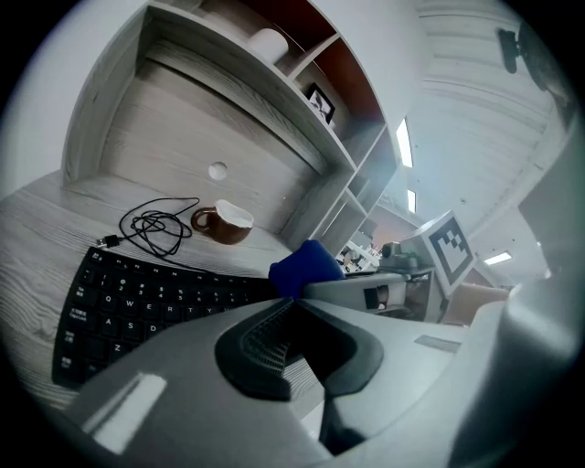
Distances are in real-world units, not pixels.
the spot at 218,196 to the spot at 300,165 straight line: 28.0 centimeters
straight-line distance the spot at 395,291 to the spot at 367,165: 68.3 centimeters
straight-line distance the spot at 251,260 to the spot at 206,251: 9.9 centimeters
